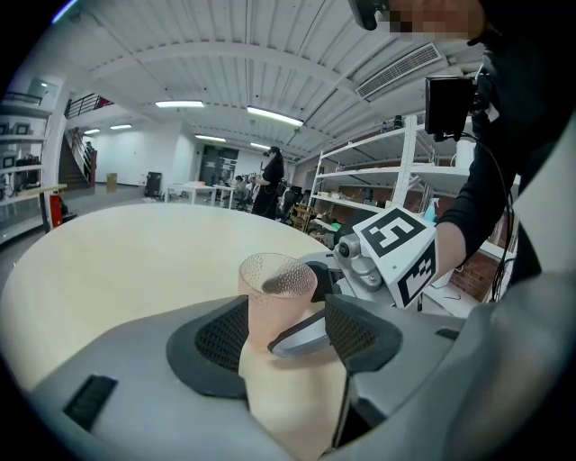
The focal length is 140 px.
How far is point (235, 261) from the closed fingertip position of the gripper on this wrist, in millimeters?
257

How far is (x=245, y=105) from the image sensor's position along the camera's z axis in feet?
8.69

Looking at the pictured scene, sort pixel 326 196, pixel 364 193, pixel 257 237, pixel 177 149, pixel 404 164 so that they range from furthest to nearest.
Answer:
1. pixel 177 149
2. pixel 326 196
3. pixel 364 193
4. pixel 404 164
5. pixel 257 237

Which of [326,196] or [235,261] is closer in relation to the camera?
[235,261]

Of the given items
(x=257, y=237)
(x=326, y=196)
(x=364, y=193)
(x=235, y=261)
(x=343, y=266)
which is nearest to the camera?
(x=343, y=266)

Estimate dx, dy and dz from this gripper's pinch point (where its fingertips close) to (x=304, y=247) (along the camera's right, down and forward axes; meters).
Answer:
(0.055, 0.021, 0.415)

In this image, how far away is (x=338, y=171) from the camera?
221.4 centimetres

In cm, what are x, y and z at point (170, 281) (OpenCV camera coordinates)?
(-21.7, 9.8, 19.4)

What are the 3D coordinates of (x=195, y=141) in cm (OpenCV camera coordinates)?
(-407.9, -381.1, 470.1)

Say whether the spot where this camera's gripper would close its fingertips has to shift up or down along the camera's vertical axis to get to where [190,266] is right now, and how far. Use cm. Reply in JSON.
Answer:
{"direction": "down", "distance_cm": 3.1}

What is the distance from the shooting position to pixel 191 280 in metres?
0.22

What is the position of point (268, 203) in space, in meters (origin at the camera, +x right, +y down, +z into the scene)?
(-0.292, -0.359, 1.973)

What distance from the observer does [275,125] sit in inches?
143.12

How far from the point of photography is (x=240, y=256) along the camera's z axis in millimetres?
355

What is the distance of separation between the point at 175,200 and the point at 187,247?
5427 millimetres

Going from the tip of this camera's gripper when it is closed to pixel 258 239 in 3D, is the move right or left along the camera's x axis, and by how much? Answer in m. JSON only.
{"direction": "left", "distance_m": 0.118}

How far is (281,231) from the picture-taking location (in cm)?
65.1

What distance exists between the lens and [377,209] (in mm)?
1249

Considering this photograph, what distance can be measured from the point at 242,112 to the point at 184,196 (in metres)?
4.08

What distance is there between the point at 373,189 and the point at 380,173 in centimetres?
86.8

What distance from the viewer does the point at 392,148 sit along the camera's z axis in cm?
137.6

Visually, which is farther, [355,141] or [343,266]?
[355,141]

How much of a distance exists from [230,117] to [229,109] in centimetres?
56.6

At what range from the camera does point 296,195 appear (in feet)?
10.91

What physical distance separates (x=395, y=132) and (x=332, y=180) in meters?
1.72

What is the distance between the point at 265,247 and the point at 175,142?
5839 millimetres
